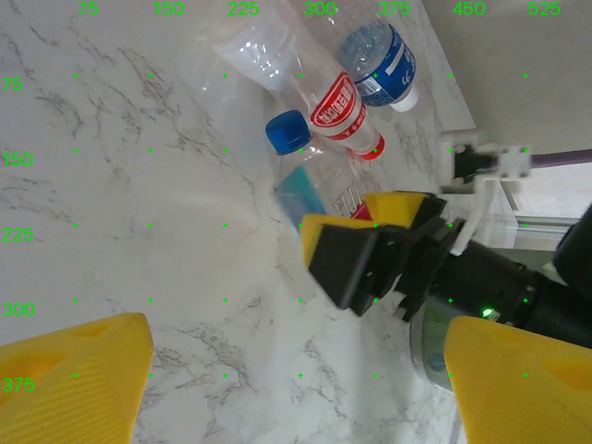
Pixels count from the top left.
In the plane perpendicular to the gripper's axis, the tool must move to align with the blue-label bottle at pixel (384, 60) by 70 mm to the right and 40 mm up.
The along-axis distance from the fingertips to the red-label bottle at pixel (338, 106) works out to 214 mm.
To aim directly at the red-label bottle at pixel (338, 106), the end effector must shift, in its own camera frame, up.
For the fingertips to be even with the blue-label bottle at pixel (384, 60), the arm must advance 266 mm.
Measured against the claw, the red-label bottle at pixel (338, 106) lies right.
